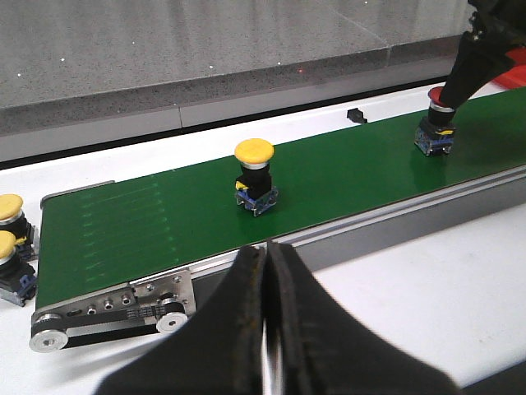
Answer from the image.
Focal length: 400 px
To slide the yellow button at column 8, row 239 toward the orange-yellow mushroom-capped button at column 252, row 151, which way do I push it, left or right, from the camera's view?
Right
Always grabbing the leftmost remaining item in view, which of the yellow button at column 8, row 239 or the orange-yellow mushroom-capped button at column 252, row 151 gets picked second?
The orange-yellow mushroom-capped button
